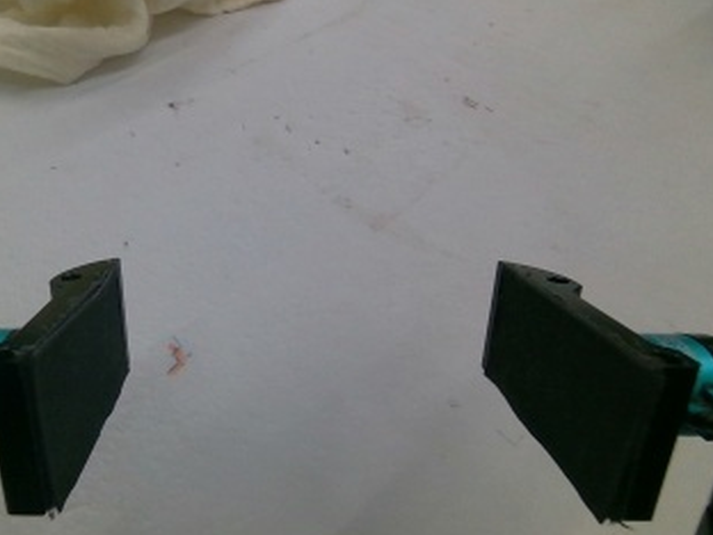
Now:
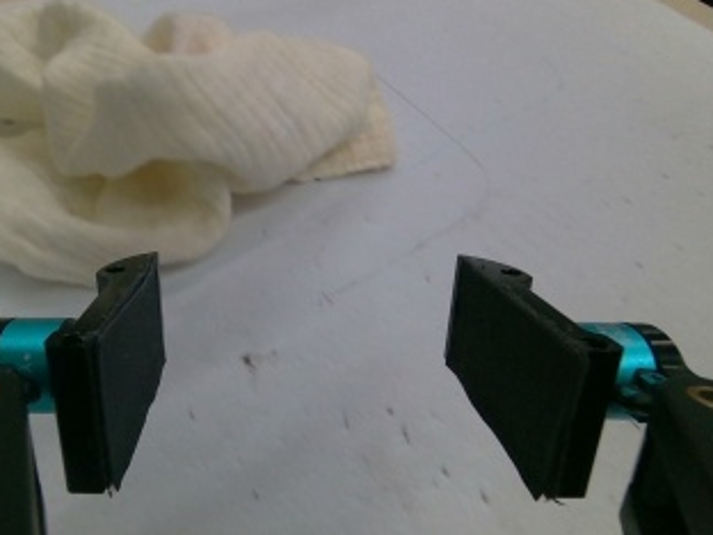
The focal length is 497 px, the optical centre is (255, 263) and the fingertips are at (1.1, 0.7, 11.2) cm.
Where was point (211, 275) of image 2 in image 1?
[142, 64]
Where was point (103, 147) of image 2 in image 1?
out of view
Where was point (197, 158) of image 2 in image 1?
out of view
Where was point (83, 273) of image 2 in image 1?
[50, 67]
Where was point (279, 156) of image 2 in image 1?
out of view
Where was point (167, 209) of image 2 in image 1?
[101, 16]
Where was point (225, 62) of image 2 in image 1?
out of view
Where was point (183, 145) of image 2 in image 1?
out of view
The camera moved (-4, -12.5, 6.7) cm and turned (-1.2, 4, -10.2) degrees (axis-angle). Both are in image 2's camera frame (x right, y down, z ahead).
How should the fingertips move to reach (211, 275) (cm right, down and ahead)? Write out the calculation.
In image 1: (142, 64)
Lens distortion: small
With the camera's turn undone = (142, 64) rotated by (1.2, -4, 10.2) degrees = (143, 28)
Shift in y = 28 − 275 = -247 px
Pixels from centre = 28 − 263 = -235 px
Depth = (focal length × move down − pixels from centre × move ahead) ÷ shift = (497 × (-12.5) − (-235) × 6.7) ÷ (-247) = (-6212.5 − (-1574.5)) ÷ (-247) = -4638 ÷ (-247) = 18.8 cm
Right of the camera = (x − centre x) × depth ÷ focal length = (211 − 255) × 18.8 ÷ 497 = -1.7 cm
Down from the camera = (y − centre y) × depth ÷ focal length = (275 − 263) × 18.8 ÷ 497 = 0.5 cm
From the fingertips = (right, down, depth) − fingertips = (-1.7, 0.5, 18.8) − (1.1, 0.7, 11.2) = (-2.8, -0.2, 7.6) cm
Would the fingertips close on that exact spot? no
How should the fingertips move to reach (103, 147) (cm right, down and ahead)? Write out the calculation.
In image 1: out of view, so can't triangulate
Estimated depth ≈ 17.0 cm
Right of the camera = (x − centre x) × depth ÷ focal length = (103 − 255) × 17.0 ÷ 497 = -5.2 cm
Down from the camera = (y − centre y) × depth ÷ focal length = (147 − 263) × 17.0 ÷ 497 = -4.0 cm
From the fingertips = (right, down, depth) − fingertips = (-5.2, -4.0, 17.0) − (1.1, 0.7, 11.2) = (-6.3, -4.7, 5.8) cm
Would the fingertips close on that exact spot? no
